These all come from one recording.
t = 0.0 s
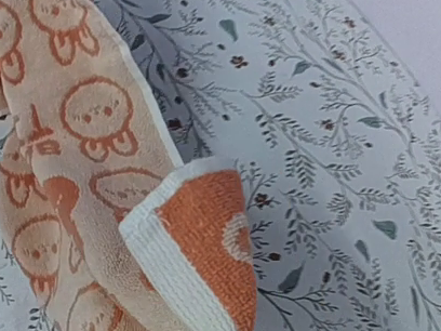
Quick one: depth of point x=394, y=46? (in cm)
Roughly 44.2 centimetres.
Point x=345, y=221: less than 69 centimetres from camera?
Yes.
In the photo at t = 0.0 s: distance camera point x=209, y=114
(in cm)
Roughly 32.0 centimetres.
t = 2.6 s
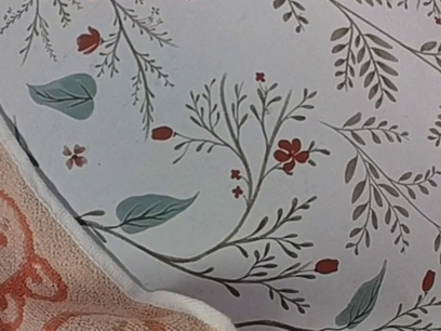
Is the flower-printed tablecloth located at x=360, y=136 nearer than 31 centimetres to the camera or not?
Yes.
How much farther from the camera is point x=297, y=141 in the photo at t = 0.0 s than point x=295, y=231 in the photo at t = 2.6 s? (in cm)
19.4 centimetres.
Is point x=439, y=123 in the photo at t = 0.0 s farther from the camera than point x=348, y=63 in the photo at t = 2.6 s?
Yes.
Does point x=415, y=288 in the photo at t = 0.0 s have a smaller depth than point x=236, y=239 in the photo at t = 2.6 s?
No.
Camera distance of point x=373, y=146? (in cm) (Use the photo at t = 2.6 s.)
Roughly 14.2 centimetres.
